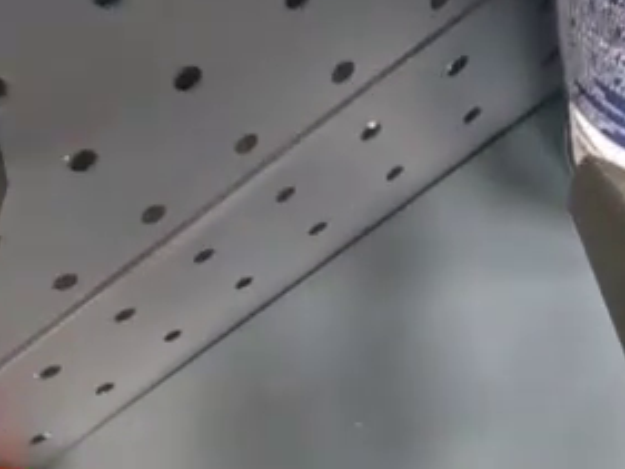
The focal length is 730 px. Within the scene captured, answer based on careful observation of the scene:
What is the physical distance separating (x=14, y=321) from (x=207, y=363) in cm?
6.5

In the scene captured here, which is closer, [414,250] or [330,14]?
[330,14]

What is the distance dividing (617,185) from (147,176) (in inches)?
3.33

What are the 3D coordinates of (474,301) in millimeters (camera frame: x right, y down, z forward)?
(40, 17, 190)

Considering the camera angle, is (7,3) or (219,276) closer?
(7,3)

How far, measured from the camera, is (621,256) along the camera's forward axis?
0.375 feet

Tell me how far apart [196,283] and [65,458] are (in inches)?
2.88

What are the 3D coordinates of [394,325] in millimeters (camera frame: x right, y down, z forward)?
(21, 23, 194)

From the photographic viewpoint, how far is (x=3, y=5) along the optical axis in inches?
4.04

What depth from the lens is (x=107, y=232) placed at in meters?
0.151

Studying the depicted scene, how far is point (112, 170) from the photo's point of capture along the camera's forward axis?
0.456 feet

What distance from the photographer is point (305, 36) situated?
0.141 metres

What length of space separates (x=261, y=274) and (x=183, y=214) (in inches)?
1.58

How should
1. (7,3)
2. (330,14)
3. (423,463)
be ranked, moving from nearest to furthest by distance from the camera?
(7,3)
(330,14)
(423,463)

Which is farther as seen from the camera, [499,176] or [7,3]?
[499,176]

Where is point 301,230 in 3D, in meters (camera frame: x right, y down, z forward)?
(-0.003, -0.001, 0.189)

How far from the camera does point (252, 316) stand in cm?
20.7

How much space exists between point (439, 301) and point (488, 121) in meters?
0.050

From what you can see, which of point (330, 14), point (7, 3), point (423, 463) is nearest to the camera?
point (7, 3)

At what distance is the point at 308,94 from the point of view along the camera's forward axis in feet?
0.503

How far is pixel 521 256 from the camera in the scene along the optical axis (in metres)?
0.192

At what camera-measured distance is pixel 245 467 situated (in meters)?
0.192

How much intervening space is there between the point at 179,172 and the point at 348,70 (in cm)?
4.2
